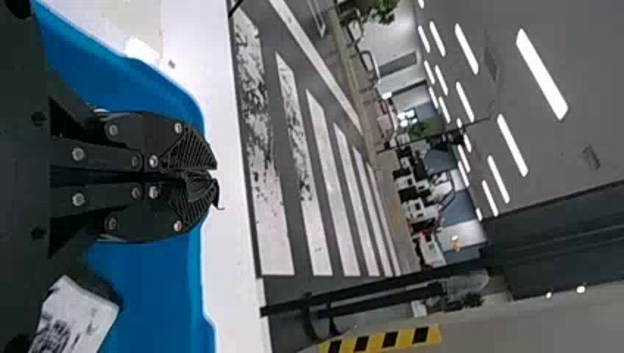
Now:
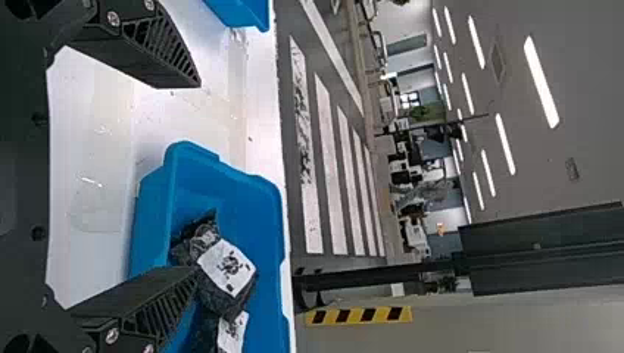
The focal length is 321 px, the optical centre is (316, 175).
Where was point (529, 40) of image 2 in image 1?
[521, 34]
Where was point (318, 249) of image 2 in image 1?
[327, 270]
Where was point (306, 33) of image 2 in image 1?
[294, 51]
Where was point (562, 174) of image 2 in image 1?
[580, 166]
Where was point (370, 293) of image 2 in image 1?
[388, 316]
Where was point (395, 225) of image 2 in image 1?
[408, 243]
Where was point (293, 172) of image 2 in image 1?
[291, 189]
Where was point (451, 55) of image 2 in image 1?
[442, 66]
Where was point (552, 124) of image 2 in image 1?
[560, 114]
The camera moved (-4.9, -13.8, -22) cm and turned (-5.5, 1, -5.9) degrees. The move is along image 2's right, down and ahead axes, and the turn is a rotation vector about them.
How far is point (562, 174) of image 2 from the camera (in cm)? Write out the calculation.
Match in image 1: (580, 166)
Lens distortion: small
Corrected for the turn = (580, 166) rotated by (5.5, -1, 5.9) degrees = (573, 162)
Disparity in y = 162 - 174 = -12 px
Pixels from centre = 162 - 175 = -13 px
Depth = (focal length * move down - pixels from centre * move ahead) / disparity = (321 * (-13.8) - (-13) * (-22)) / (-12) = (-4429.8 - 286) / (-12) = -4715.8 / (-12) = 393.0 cm
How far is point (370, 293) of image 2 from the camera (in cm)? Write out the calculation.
Match in image 1: (388, 316)
Lens distortion: small
Corrected for the turn = (388, 316) rotated by (5.5, -1, 5.9) degrees = (367, 286)
Disparity in y = 286 - 293 = -7 px, too small to triangulate
Estimated depth ≈ 452.6 cm
